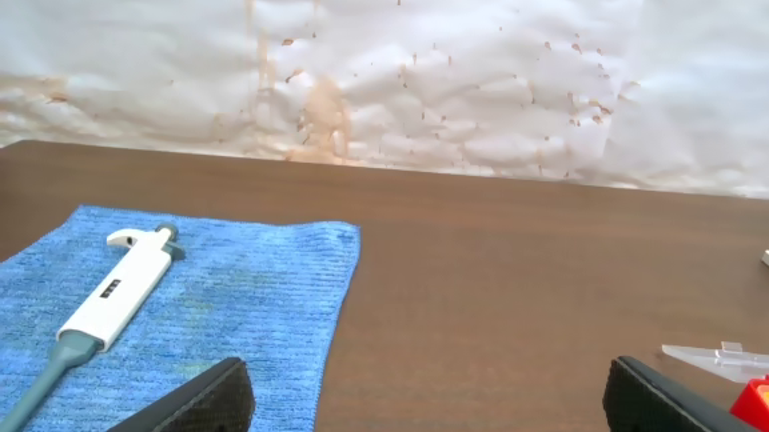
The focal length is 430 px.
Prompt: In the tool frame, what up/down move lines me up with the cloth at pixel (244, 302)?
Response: 138 millimeters down

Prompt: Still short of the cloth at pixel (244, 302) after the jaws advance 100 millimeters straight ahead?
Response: yes

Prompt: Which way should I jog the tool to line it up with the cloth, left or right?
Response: left

